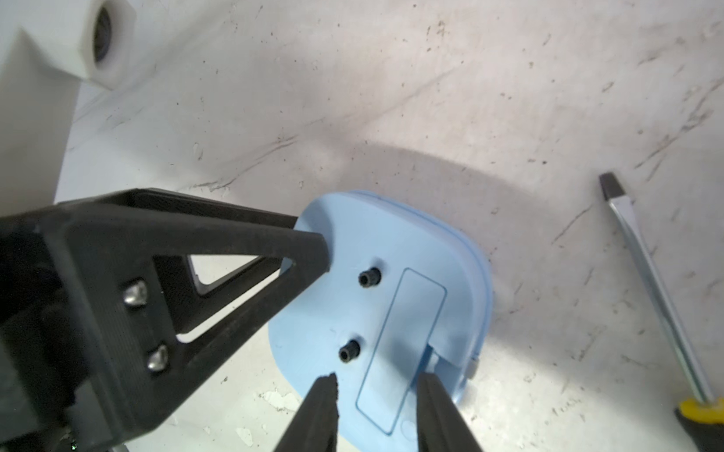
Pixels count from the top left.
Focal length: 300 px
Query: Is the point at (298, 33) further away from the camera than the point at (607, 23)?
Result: yes
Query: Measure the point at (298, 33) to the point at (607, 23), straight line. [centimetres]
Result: 16.3 centimetres
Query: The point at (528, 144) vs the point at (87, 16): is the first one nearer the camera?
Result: no
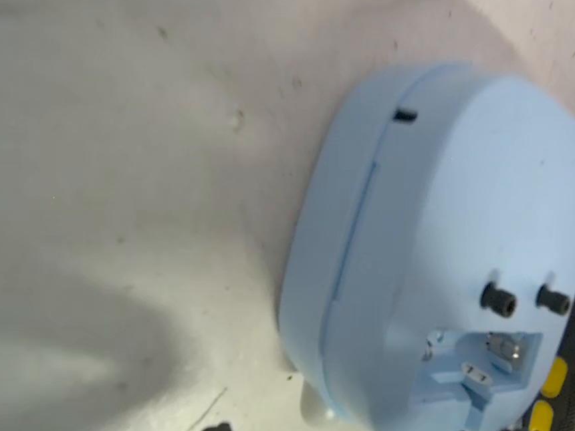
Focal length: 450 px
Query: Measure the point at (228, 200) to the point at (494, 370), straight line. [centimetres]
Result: 8.4 centimetres
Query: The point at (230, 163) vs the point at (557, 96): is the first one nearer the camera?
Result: yes
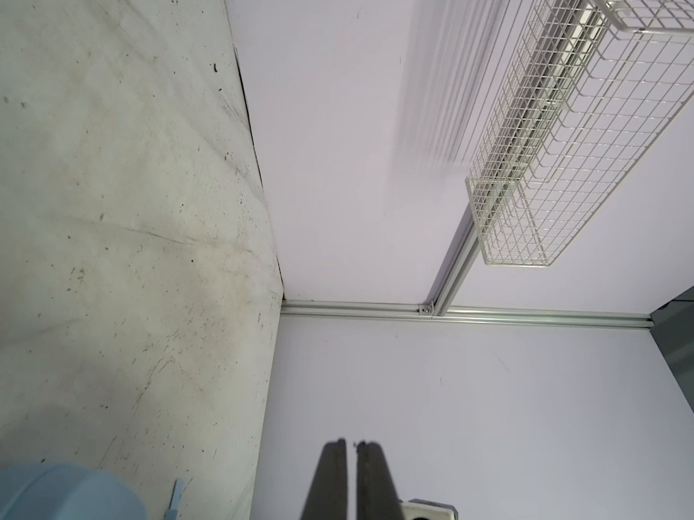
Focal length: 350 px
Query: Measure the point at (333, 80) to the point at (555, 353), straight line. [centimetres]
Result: 78.6 centimetres
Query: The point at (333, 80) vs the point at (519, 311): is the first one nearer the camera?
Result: yes
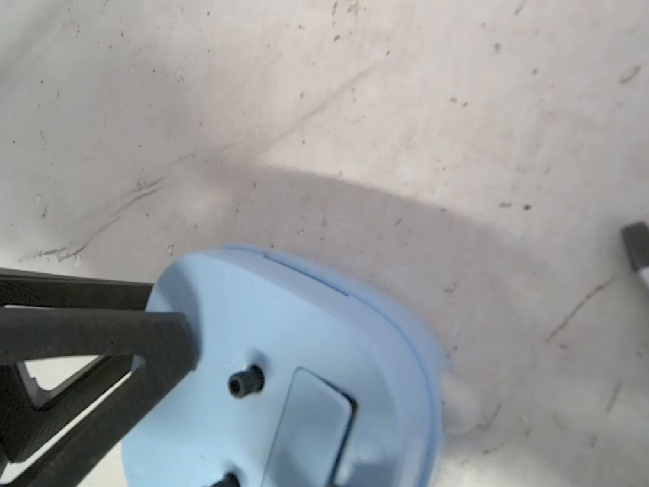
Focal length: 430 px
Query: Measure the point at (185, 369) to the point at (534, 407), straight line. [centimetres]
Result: 9.0 centimetres
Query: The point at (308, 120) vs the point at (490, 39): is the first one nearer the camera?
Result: no
